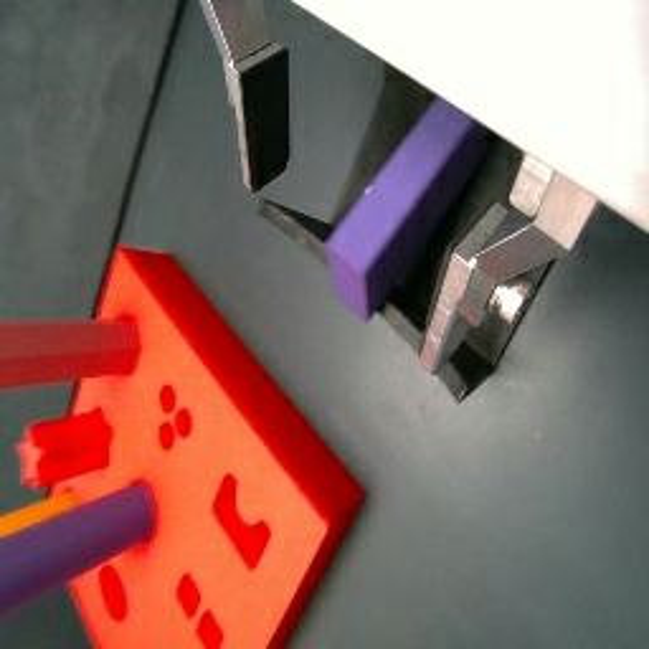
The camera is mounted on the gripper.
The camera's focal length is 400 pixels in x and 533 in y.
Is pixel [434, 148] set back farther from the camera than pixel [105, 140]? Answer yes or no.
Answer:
no
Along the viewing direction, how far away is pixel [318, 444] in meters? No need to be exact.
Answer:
0.26
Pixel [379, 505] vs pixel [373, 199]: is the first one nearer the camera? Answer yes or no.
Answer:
no
